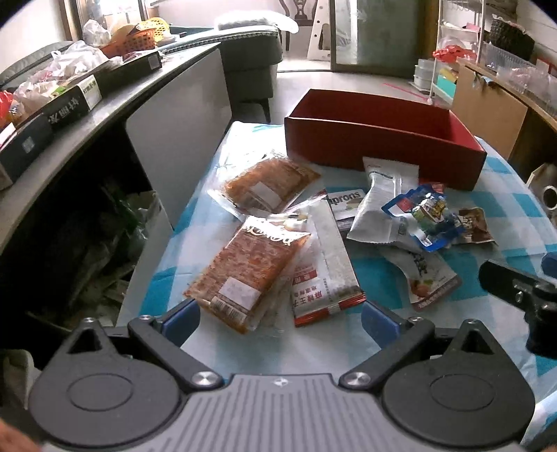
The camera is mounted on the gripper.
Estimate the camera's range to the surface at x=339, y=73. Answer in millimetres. ~1583 mm
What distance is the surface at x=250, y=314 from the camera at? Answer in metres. ~0.203 m
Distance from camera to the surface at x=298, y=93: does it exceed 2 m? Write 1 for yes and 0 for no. 0
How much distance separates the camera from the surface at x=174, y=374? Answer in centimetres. ~6.2 cm
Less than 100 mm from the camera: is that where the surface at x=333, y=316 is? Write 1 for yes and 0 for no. 0
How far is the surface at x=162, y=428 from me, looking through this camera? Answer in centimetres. ~3.9 cm
